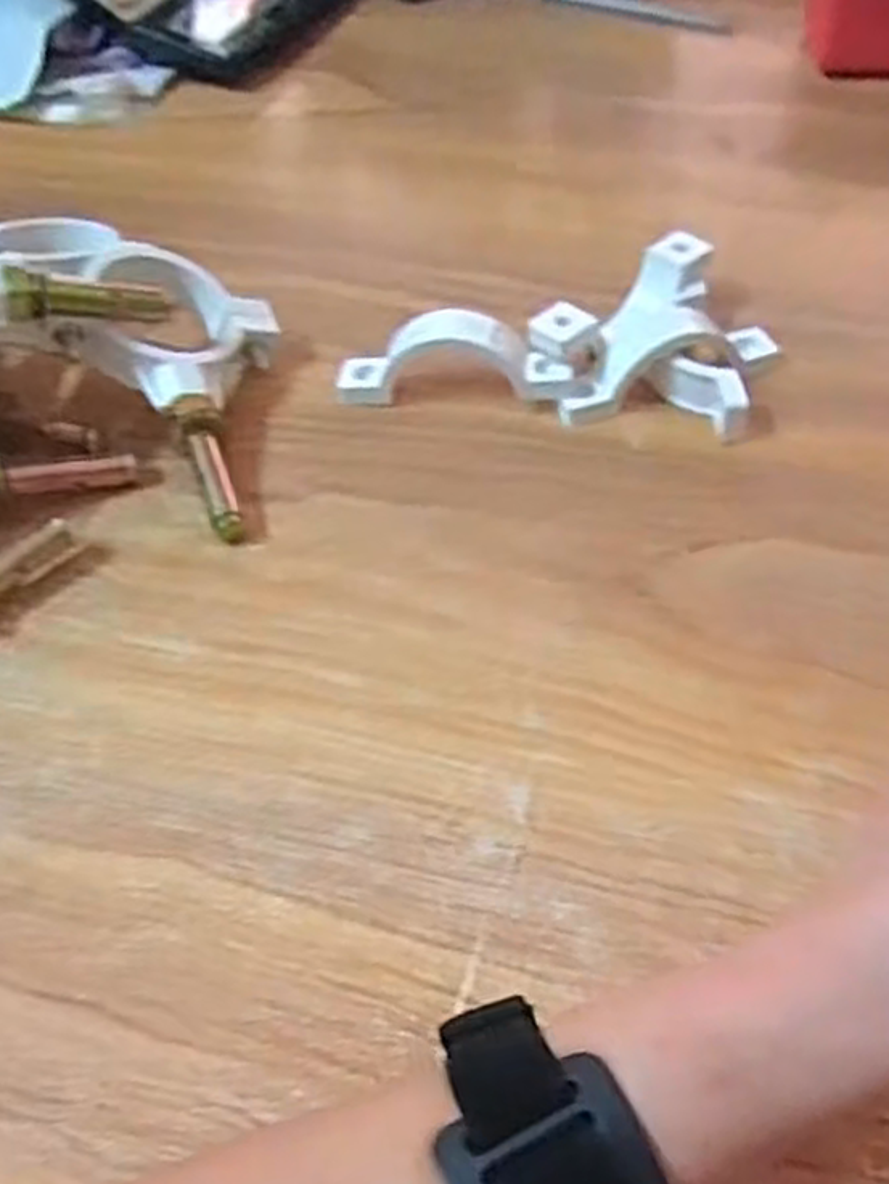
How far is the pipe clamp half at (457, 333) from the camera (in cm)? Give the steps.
Opposite edges: (342, 364), (595, 359)
Actual size ~ 9.5 cm
Size in the image = sqrt((595 - 342)**2 + (364 - 359)**2) = 253 px
Focal length ~ 1120 px
Depth = focal length * actual size / size in the image = 1120 * 9.5 / 253 = 42.1 cm
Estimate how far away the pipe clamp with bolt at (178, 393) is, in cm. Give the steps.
Opposite edges: (217, 278), (217, 537)
Actual size ~ 9.5 cm
Size in the image = 537 - 278 = 259 px
Depth = focal length * actual size / size in the image = 1120 * 9.5 / 259 = 41.1 cm
